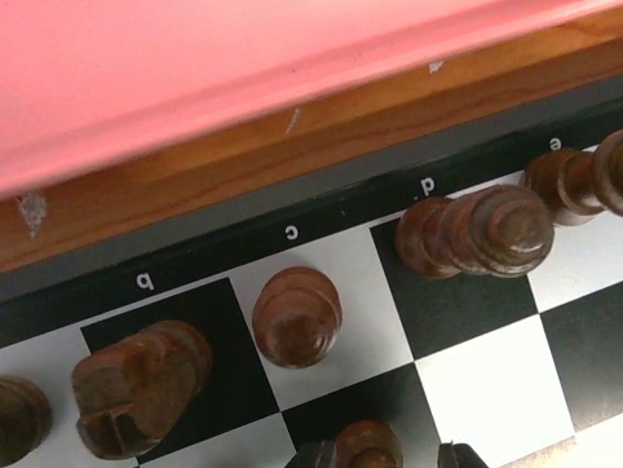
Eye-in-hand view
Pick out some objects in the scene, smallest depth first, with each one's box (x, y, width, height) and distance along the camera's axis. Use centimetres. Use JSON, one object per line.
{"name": "brown wooden chess pawn", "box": [396, 185, 157, 94], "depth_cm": 6.5}
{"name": "brown wooden chess pawn", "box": [252, 266, 91, 102], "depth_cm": 6.9}
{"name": "brown wooden chess pawn", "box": [72, 321, 140, 139], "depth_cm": 7.1}

